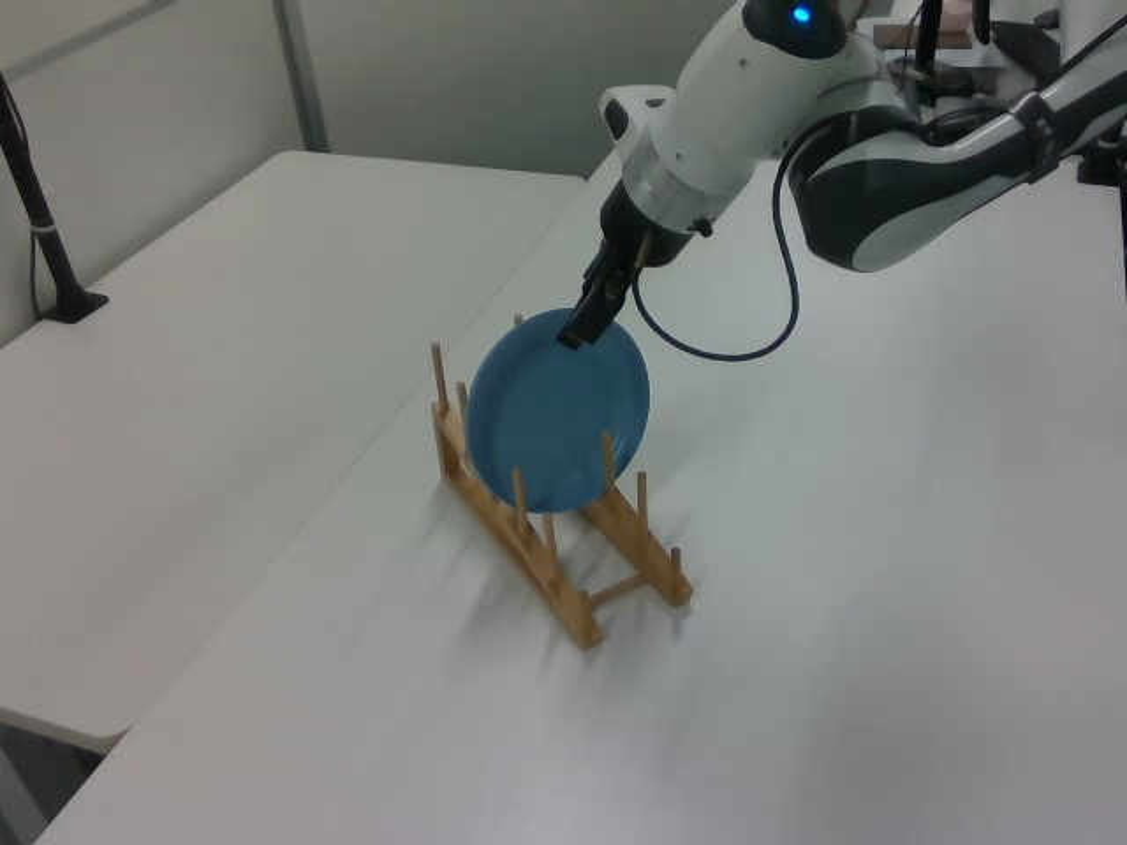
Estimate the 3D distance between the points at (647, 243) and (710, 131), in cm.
12.6
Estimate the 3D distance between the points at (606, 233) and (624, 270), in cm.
3.4
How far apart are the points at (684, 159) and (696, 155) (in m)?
0.010
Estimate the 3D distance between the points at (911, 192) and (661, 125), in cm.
18.2
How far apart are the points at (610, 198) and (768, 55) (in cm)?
20.1
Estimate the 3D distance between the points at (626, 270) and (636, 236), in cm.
3.7
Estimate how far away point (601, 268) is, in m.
0.894
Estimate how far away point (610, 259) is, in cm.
87.4
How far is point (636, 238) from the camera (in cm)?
84.4
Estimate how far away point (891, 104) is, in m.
0.752
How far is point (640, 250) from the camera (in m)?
0.852
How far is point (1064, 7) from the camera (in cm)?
75.2
